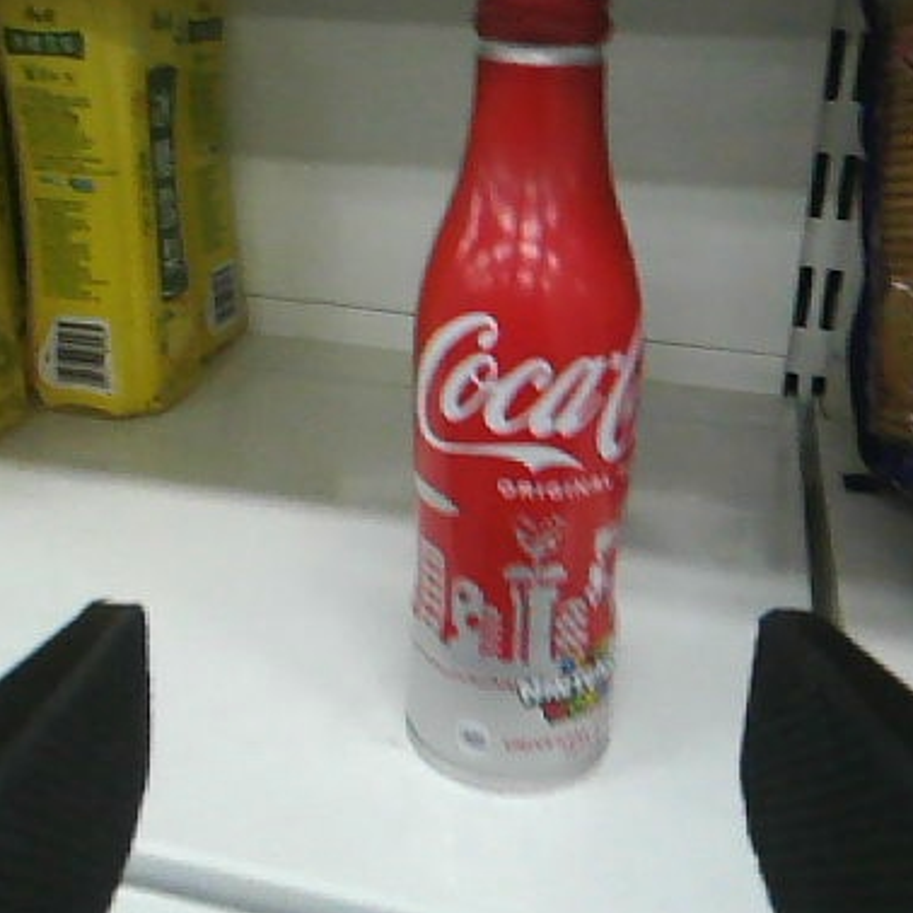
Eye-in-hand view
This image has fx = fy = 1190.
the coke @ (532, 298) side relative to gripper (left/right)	right
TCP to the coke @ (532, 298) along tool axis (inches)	5.4
